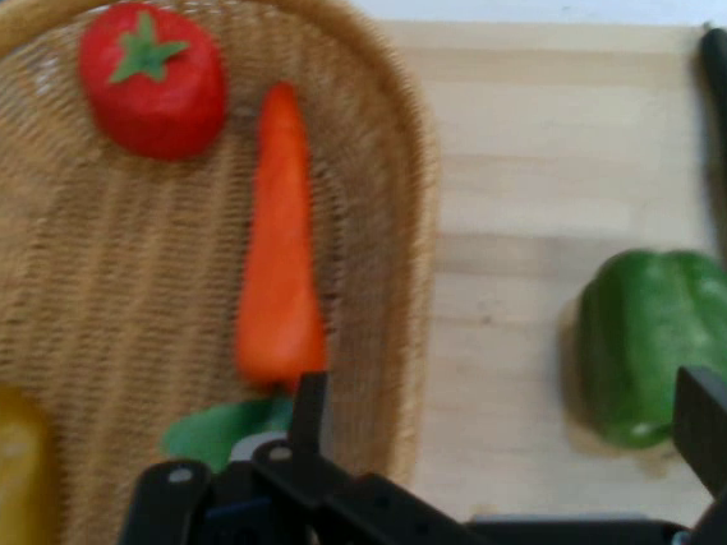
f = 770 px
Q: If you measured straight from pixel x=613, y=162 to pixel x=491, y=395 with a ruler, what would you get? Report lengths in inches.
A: Just about 5.6 inches.
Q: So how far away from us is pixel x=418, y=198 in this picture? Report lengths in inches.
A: Pixel x=418, y=198 sits about 12.8 inches away.
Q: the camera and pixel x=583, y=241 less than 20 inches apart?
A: yes
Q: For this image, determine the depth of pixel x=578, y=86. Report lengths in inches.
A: Pixel x=578, y=86 sits about 16.9 inches away.
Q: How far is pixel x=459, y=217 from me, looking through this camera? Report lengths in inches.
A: Maybe 15.8 inches.
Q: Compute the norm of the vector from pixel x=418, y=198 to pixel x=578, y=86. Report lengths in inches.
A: Close to 6.2 inches.
